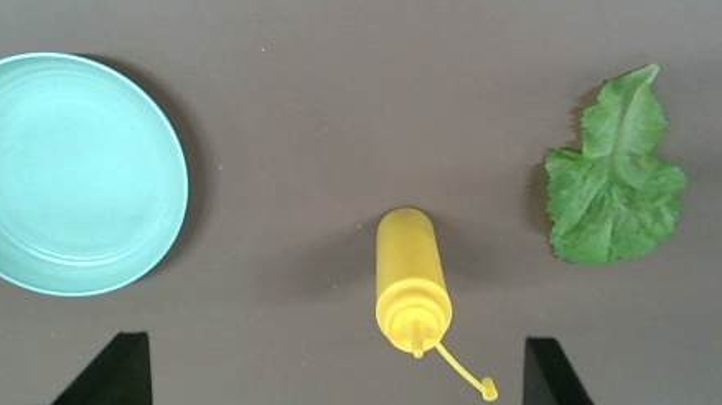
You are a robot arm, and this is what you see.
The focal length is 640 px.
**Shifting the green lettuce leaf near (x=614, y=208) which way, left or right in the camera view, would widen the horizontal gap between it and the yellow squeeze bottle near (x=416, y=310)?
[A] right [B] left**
[A]

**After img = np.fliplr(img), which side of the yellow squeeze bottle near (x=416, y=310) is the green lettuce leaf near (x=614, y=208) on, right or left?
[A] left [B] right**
[A]

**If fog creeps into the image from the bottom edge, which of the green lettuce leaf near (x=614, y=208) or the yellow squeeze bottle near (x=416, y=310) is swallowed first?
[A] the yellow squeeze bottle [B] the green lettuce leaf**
[A]

